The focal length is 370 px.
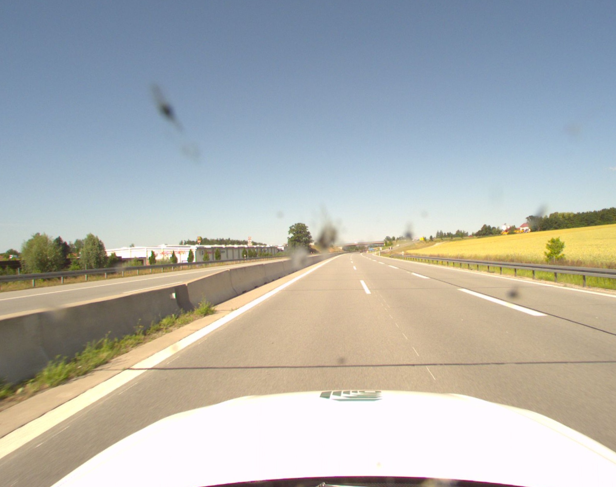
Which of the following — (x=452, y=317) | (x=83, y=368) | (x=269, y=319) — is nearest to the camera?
(x=83, y=368)

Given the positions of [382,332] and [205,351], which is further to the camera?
[382,332]

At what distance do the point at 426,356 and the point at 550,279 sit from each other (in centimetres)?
1704

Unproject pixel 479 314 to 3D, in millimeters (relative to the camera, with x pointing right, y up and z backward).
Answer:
(4038, -1636, -8351)

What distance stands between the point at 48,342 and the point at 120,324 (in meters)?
1.68

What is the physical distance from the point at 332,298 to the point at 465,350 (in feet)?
21.7

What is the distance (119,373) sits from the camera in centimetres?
502

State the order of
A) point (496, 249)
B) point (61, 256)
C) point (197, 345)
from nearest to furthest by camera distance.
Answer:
point (197, 345), point (496, 249), point (61, 256)

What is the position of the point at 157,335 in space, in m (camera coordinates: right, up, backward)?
(-2.77, -1.72, -7.36)

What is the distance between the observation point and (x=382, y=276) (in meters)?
21.1

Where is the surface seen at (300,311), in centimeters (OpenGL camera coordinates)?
(-15, -171, -959)

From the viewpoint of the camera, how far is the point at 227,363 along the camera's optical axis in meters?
5.37

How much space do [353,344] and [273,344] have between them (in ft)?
4.28

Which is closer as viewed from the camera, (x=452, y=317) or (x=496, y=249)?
(x=452, y=317)

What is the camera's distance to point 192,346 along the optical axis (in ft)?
20.6

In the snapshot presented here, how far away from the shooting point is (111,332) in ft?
22.1

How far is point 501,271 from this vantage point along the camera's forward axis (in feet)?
70.9

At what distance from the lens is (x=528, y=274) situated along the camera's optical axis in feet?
68.9

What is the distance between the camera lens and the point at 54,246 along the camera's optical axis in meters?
83.4

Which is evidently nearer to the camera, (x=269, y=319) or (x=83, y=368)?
(x=83, y=368)

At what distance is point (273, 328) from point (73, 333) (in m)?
3.25

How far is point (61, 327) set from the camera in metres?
5.82

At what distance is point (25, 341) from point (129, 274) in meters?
29.1
